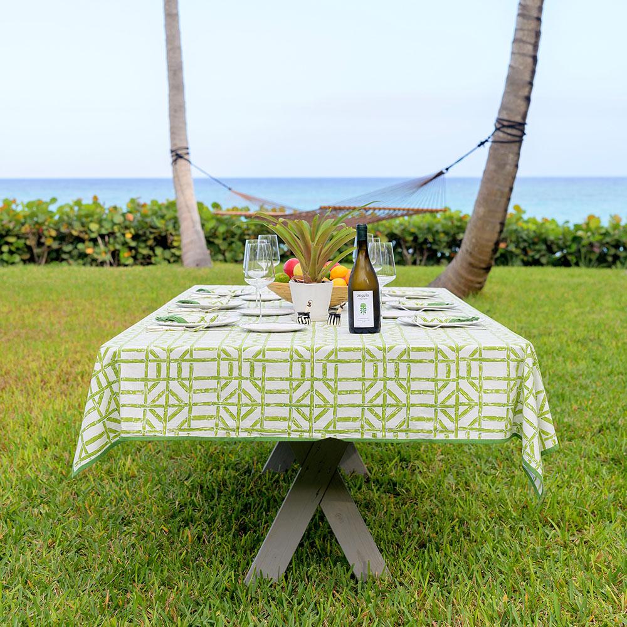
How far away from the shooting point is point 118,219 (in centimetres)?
996

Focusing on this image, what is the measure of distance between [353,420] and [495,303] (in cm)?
510

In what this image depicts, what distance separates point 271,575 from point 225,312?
842mm

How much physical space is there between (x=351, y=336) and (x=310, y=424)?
0.26 m

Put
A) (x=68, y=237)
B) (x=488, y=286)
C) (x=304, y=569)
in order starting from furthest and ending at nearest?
(x=68, y=237) → (x=488, y=286) → (x=304, y=569)

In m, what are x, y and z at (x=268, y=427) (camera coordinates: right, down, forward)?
(-0.12, 0.29, 1.80)

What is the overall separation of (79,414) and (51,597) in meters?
1.67

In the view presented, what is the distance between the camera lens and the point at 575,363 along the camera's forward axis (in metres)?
4.58

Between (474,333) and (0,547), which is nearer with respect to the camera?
(474,333)

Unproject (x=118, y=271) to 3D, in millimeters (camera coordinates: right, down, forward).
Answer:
(-2555, -554, 9125)

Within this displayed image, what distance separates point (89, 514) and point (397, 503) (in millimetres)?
1146

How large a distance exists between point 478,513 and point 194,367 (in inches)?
52.5

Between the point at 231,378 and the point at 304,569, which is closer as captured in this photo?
the point at 231,378

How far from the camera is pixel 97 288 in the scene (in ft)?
25.1

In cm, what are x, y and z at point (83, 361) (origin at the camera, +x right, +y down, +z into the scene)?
(-154, 32, 466)

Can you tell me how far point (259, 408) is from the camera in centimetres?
179

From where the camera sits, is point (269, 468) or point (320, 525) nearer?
point (320, 525)

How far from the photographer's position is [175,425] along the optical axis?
1.80 m

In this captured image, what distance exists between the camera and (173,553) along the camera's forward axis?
7.35ft

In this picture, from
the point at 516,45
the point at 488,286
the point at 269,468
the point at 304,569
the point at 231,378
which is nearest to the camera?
the point at 231,378

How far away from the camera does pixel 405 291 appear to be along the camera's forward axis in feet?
9.18

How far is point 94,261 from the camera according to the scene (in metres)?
10.1

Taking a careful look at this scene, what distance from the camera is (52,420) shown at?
3471mm
